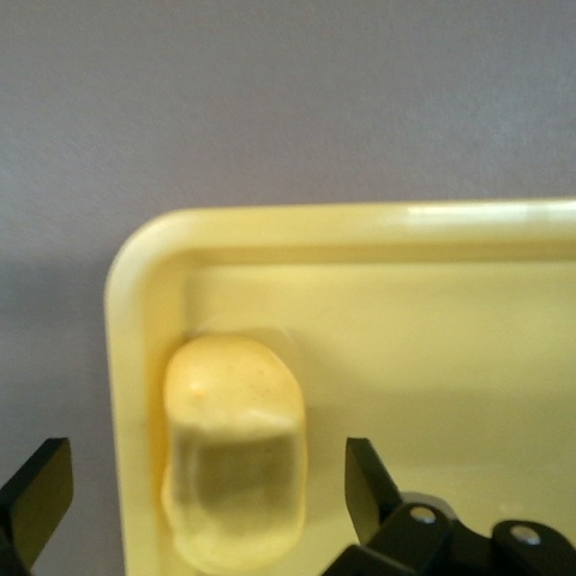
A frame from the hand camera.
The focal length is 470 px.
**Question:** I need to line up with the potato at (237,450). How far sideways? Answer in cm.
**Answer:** 1.0 cm right

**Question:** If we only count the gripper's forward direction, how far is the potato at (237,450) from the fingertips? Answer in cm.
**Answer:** 1.4 cm

